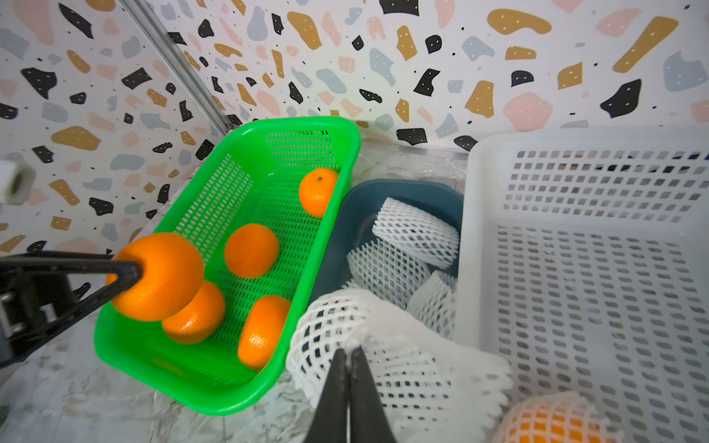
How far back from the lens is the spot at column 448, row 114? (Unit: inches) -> 15.8 inches
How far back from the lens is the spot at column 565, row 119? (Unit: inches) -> 13.0 inches
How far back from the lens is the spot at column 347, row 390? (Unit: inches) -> 2.9 inches
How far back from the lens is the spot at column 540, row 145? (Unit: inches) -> 10.4 inches
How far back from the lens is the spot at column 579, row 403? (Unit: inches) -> 7.4 inches
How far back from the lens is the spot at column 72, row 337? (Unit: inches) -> 16.6 inches
